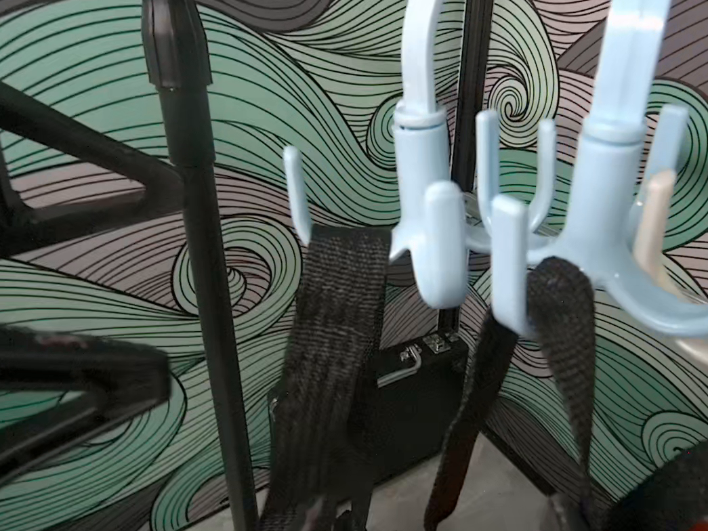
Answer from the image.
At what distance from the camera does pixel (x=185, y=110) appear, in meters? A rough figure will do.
The camera is 0.29 meters from pixel (x=185, y=110).
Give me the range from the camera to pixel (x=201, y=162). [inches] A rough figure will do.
Close to 12 inches.
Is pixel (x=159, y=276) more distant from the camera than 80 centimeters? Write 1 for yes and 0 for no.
0
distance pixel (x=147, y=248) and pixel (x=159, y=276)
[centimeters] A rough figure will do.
It's about 4 centimeters.
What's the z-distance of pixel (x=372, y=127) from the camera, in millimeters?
Its depth is about 682 millimeters.
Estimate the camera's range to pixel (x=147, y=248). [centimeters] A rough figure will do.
Depth: 59 centimeters.
